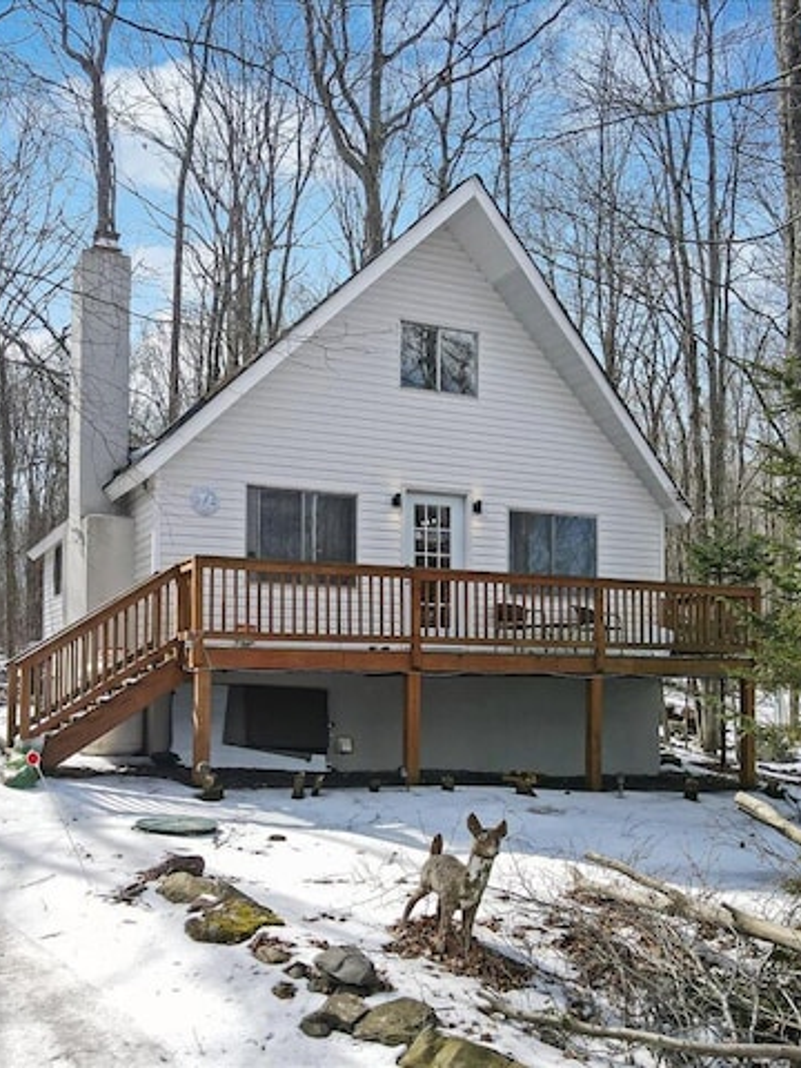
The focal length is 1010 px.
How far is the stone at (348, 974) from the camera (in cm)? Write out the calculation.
Opposite edges: (313, 966), (382, 978)
Actual size ≈ 34.0 cm
Size in the image = √((382 - 313)² + (978 - 966)²) = 70 px
Depth = focal length · actual size / size in the image = 1010 · 34.0 / 70 = 490.6 cm
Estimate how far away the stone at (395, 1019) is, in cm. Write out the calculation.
Opposite edges: (352, 1034), (434, 1012)
Actual size ≈ 37.9 cm
Size in the image = √((434 - 352)² + (1034 - 1012)²) = 85 px
Depth = focal length · actual size / size in the image = 1010 · 37.9 / 85 = 450.3 cm
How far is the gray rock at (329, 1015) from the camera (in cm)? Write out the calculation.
Opposite edges: (311, 1037), (360, 997)
Actual size ≈ 28.4 cm
Size in the image = √((360 - 311)² + (1037 - 997)²) = 63 px
Depth = focal length · actual size / size in the image = 1010 · 28.4 / 63 = 455.3 cm
